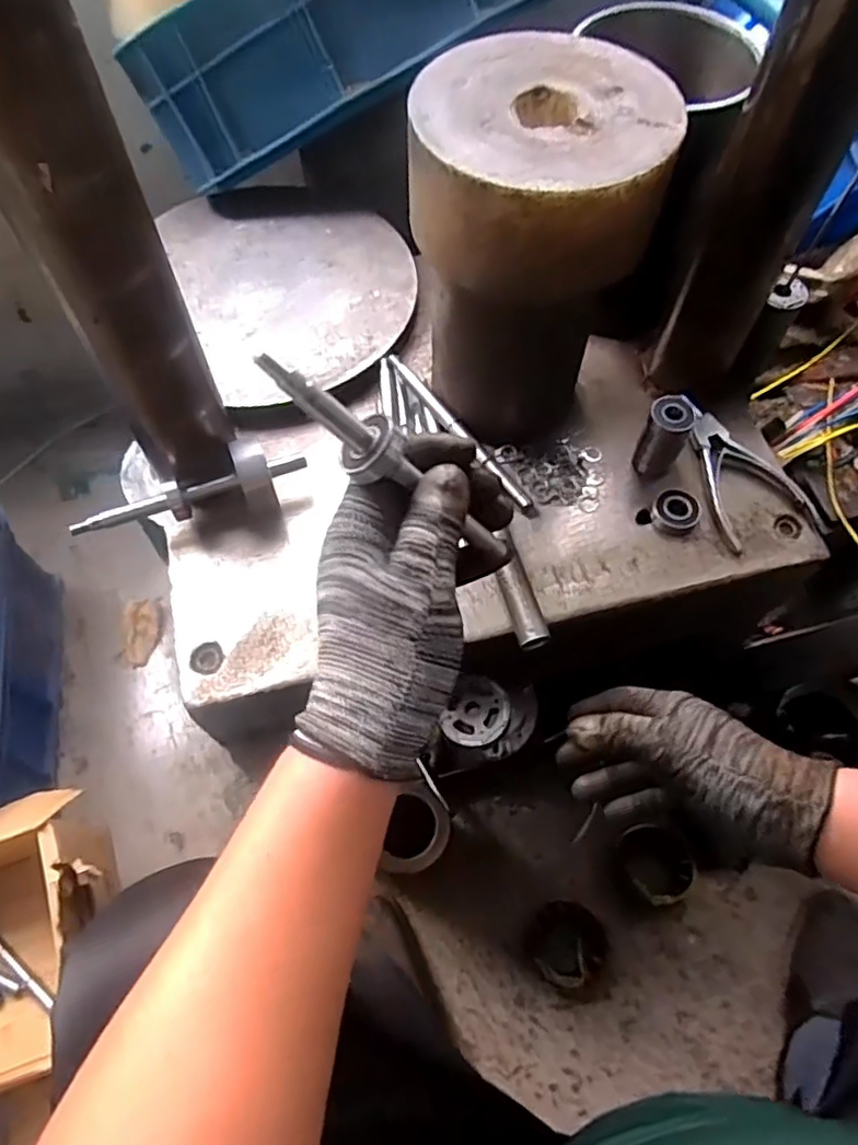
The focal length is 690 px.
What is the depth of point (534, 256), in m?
0.398
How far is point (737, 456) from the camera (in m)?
0.510
